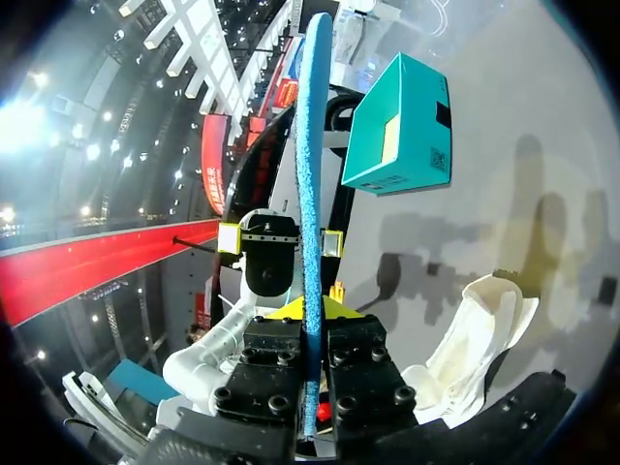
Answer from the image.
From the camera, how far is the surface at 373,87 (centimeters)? Approx. 50 cm
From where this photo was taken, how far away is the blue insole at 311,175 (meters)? Approx. 0.07 m
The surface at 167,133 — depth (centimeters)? Approx. 476 cm
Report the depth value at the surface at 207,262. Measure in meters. Approx. 6.47 m
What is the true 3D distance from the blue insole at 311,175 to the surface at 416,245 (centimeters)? Approx. 44 cm
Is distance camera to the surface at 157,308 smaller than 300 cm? No
